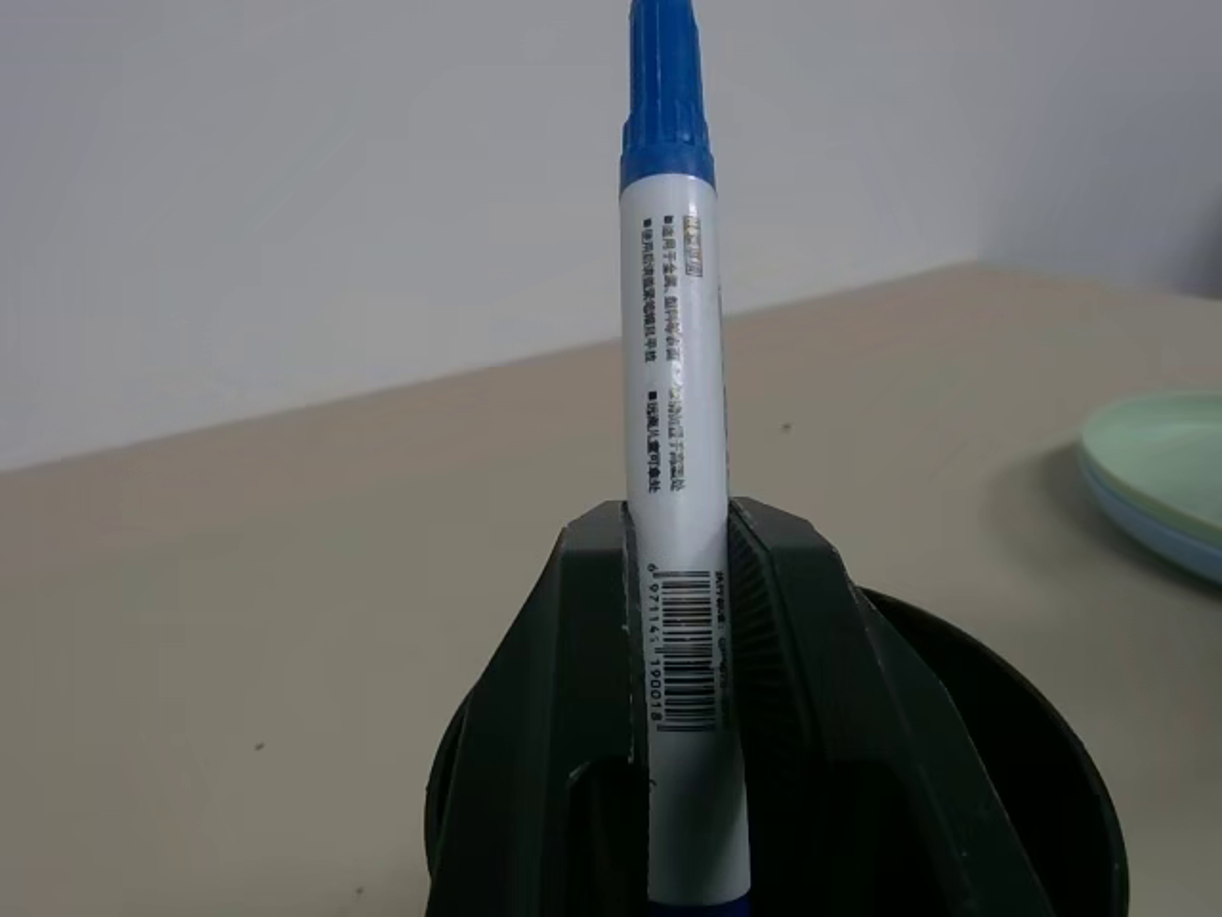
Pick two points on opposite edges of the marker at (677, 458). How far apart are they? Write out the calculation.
Actual size ~ 1.2 cm
Edges: (626, 461), (726, 456)
Size in the image = sqrt((726 - 626)**2 + (461 - 456)**2) = 100 px
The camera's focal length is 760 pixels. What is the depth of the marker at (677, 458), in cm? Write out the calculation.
Distance = focal length * actual size / size in the image = 760 * 1.2 / 100 = 9.1 cm
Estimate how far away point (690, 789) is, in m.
0.08
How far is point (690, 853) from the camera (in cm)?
8.2
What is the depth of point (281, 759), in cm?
27.0
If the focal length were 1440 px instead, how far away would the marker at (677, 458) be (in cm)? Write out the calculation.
Distance = focal length * actual size / size in the image = 1440 * 1.2 / 100 = 17.3 cm
